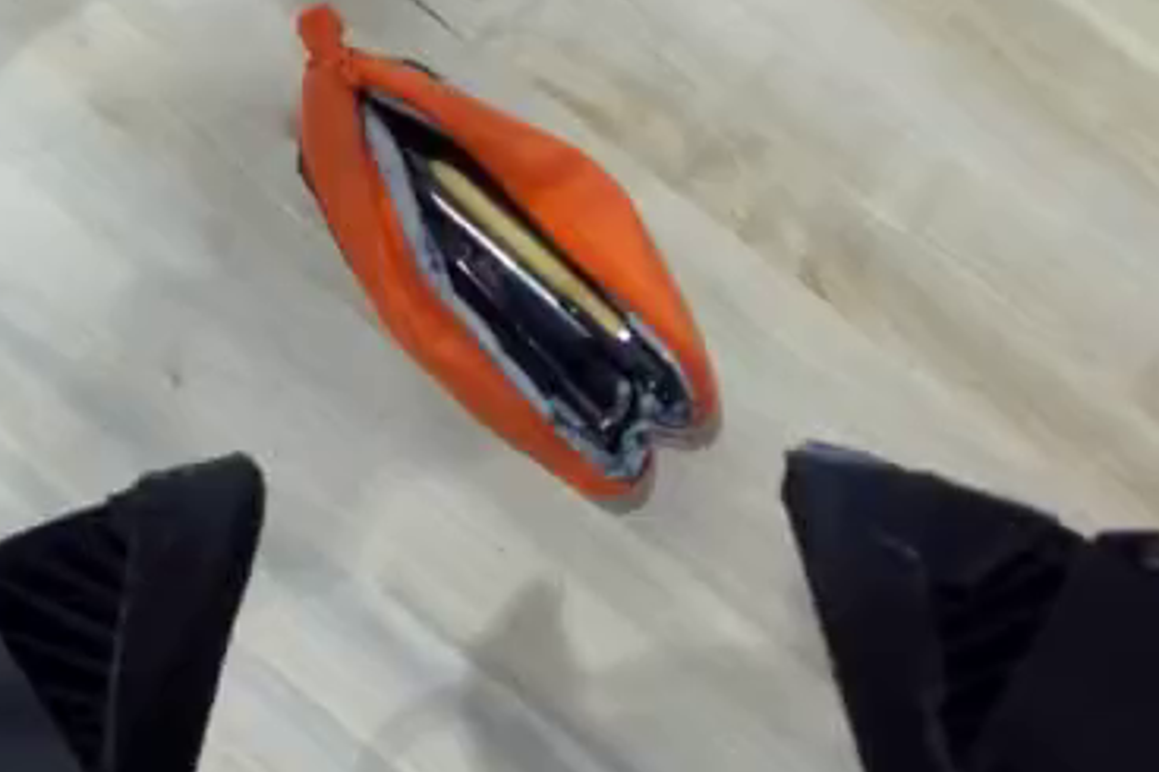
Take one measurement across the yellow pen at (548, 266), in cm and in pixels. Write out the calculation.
True size ≈ 11.0 cm
Edges: (428, 160), (629, 337)
Apparent size = √((629 − 428)² + (337 − 160)²) = 268 px
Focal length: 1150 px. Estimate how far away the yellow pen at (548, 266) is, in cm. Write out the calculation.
Distance from the camera = focal length × true size / apparent size = 1150 × 11.0 / 268 = 47.2 cm
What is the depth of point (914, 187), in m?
0.531
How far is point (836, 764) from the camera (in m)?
0.497
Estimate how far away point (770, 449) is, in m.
0.517
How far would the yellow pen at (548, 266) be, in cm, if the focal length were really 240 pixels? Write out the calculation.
Distance from the camera = focal length × true size / apparent size = 240 × 11.0 / 268 = 9.9 cm
